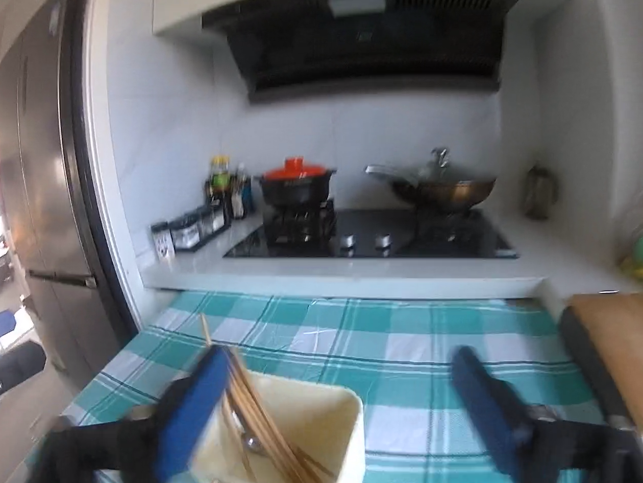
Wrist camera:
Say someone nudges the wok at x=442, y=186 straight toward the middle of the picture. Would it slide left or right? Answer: Left
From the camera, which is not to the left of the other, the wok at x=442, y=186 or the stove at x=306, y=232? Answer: The wok
